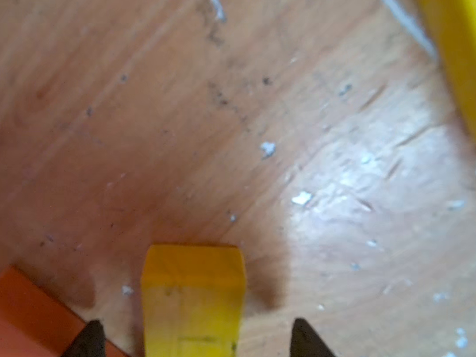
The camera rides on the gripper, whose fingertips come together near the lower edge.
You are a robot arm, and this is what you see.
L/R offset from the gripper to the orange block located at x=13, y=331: 5.6 cm left
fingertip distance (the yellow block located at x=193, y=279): 2.7 cm
